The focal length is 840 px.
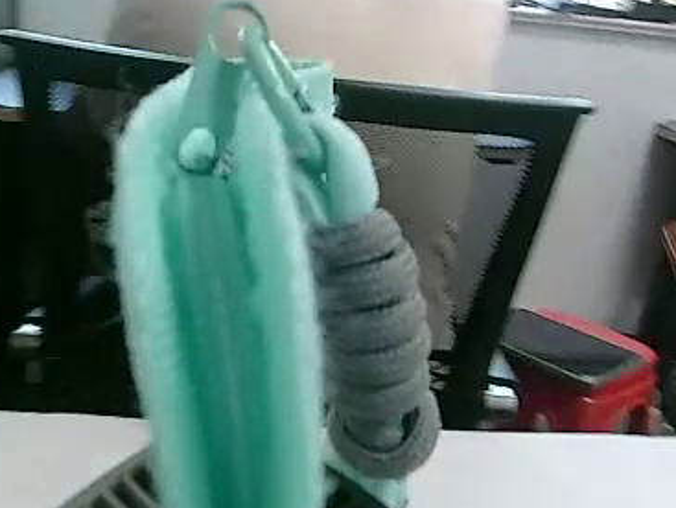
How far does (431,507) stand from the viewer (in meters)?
0.45

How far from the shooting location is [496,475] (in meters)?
0.48

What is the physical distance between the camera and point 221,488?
0.304 ft

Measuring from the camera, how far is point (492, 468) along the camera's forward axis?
0.49m

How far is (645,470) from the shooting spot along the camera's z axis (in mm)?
509

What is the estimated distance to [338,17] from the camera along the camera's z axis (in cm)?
77.4

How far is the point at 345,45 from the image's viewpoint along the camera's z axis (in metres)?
0.77

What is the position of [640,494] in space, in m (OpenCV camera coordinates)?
(0.167, 0.134, 0.487)

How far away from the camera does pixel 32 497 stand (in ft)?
1.31

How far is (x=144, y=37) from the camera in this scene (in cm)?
76.3
